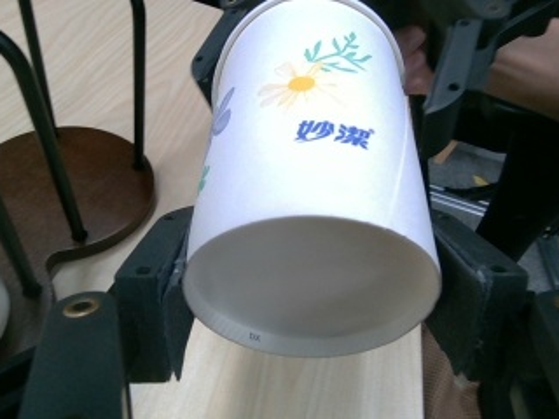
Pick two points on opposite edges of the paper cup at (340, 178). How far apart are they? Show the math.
Real size ≈ 4.3 cm
Endpoints: (201, 178), (420, 178)
Apparent size = 420 − 201 = 219 px
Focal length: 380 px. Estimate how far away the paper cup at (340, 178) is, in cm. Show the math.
Distance from the camera = focal length × real size / apparent size = 380 × 4.3 / 219 = 7.5 cm
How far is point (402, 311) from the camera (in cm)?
7.5
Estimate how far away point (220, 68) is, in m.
0.10
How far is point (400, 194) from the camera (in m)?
0.07
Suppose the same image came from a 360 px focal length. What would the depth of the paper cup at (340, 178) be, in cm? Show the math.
Distance from the camera = focal length × real size / apparent size = 360 × 4.3 / 219 = 7.1 cm
